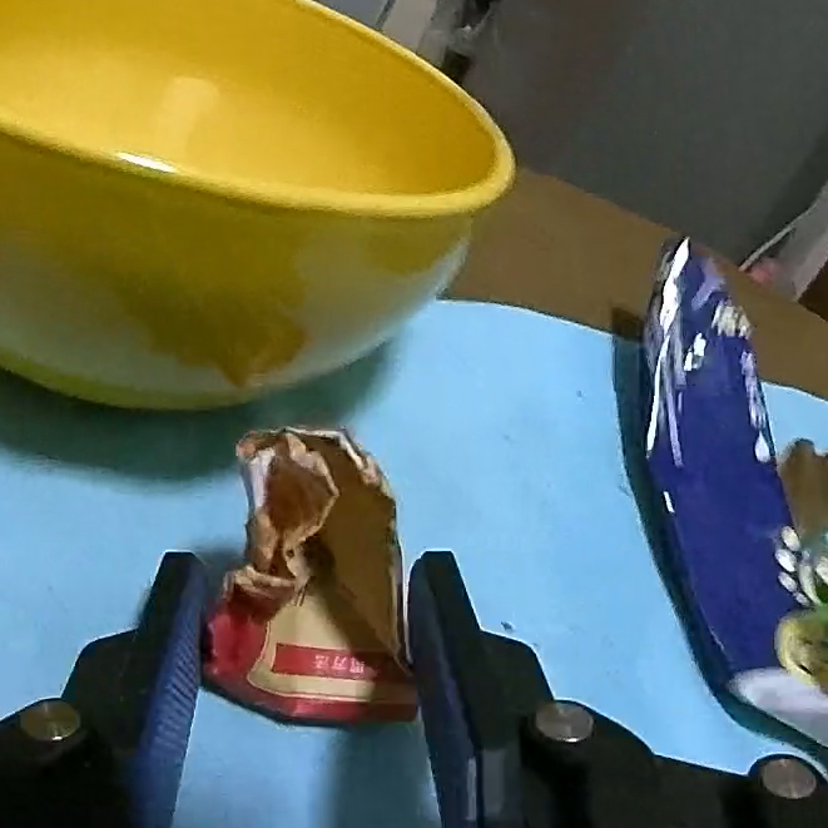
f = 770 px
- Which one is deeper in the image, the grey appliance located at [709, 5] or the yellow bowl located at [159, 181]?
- the grey appliance
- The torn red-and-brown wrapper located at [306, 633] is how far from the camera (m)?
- 0.117 meters
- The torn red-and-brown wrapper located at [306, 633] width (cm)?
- 2.6 centimeters
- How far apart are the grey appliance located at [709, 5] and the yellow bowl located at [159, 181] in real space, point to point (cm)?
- 109.4 centimeters
